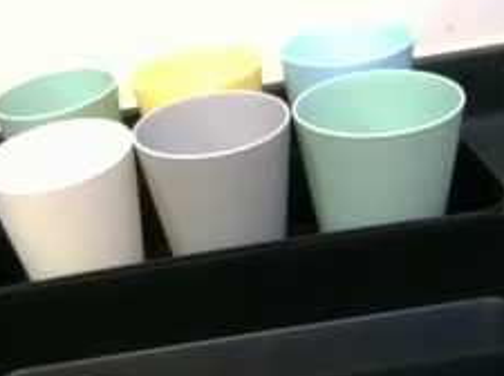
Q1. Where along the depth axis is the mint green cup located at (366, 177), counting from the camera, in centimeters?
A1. 31.5 cm

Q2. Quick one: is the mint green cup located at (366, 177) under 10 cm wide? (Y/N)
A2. Y

